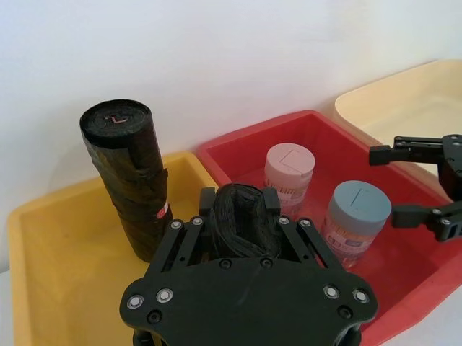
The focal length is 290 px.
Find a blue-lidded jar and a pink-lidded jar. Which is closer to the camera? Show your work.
Blue-lidded jar: pixel (358, 217), depth ≈ 24.4 cm
Pink-lidded jar: pixel (289, 169), depth ≈ 28.9 cm
Depths: 24.4 < 28.9
Closer: blue-lidded jar
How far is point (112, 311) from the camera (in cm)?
25.7
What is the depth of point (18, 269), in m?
0.21
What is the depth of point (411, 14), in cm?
41.5
